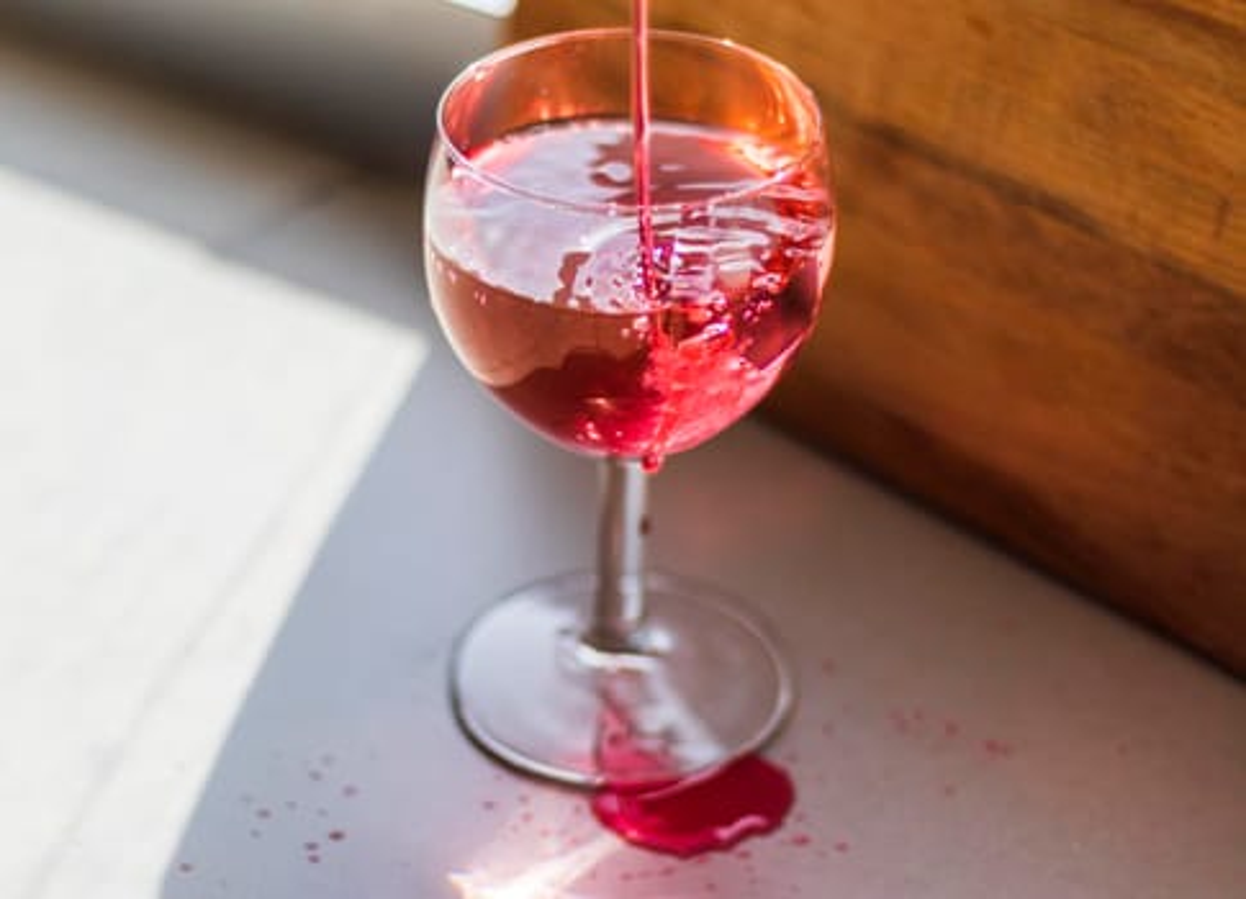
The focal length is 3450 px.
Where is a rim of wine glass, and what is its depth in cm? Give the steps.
Location: (628, 34)
Edges: (438, 111), (823, 127)
Size in pixels = √((823 − 438)² + (127 − 111)²) = 385 px
Real size ≈ 7.0 cm
Distance = focal length × real size / size in pixels = 3450 × 7.0 / 385 = 62.7 cm
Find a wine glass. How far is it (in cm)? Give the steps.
Location: (625, 368)
Edges: (615, 784), (630, 34)
Size in pixels = √((630 − 615)² + (784 − 34)²) = 750 px
Real size ≈ 14.0 cm
Distance = focal length × real size / size in pixels = 3450 × 14.0 / 750 = 64.4 cm
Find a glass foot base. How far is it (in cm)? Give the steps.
Location: (617, 694)
Edges: (450, 684), (792, 687)
Size in pixels = √((792 − 450)² + (687 − 684)²) = 342 px
Real size ≈ 6.7 cm
Distance = focal length × real size / size in pixels = 3450 × 6.7 / 342 = 67.6 cm
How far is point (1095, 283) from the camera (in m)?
0.663
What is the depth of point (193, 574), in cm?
69.1
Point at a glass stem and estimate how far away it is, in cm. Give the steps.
Location: (620, 558)
Edges: (615, 651), (625, 461)
Size in pixels = √((625 − 615)² + (651 − 461)²) = 190 px
Real size ≈ 3.8 cm
Distance = focal length × real size / size in pixels = 3450 × 3.8 / 190 = 69.0 cm
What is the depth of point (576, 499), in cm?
72.1
